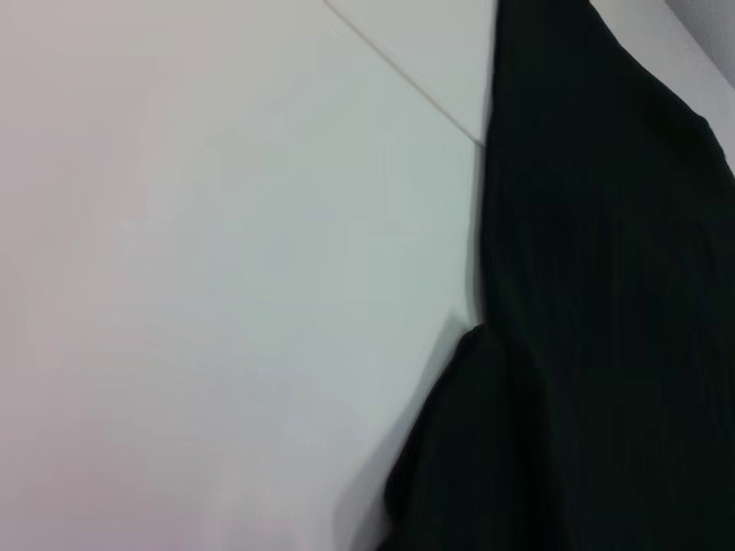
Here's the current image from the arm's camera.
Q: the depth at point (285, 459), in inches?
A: About 8.2 in.
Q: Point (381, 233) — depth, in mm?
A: Somewhere near 289 mm.
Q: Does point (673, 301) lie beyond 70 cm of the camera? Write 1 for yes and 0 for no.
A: 0
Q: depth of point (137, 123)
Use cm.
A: Maybe 22.5 cm.
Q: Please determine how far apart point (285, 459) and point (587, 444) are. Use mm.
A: My estimate is 175 mm.
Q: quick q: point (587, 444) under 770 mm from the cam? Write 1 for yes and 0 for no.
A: 1
